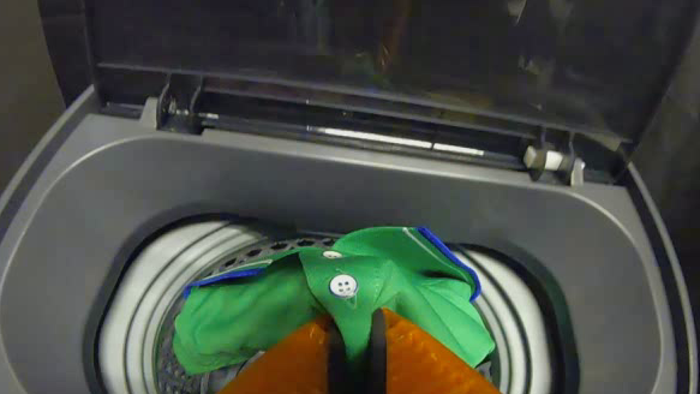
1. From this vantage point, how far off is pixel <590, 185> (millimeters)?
226 mm.
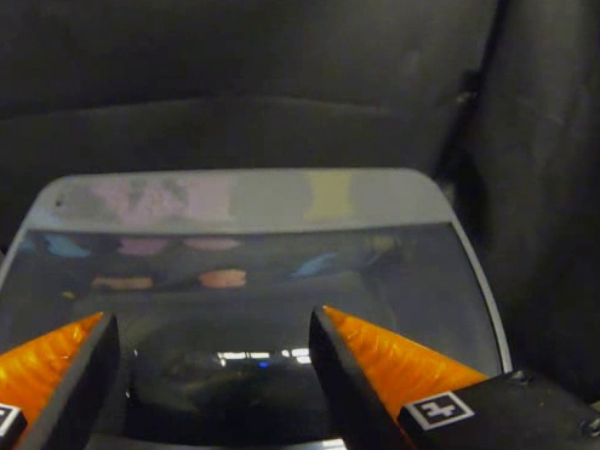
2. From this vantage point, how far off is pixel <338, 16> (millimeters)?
574 mm.
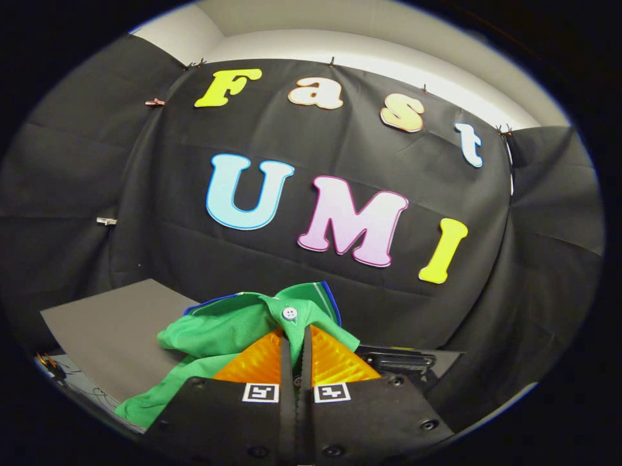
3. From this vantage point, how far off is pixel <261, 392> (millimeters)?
56 mm.
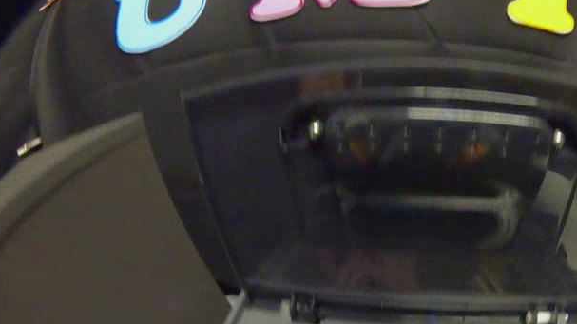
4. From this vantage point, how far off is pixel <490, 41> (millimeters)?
466 mm.
